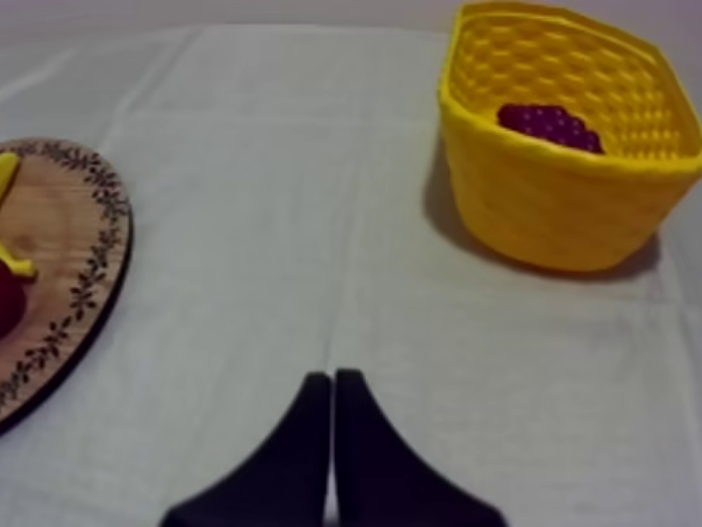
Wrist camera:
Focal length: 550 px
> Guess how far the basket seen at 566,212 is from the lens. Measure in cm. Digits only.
28.8
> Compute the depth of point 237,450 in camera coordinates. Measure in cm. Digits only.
25.7
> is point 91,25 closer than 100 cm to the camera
Yes
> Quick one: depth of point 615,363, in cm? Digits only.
29.3
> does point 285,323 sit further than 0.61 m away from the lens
No
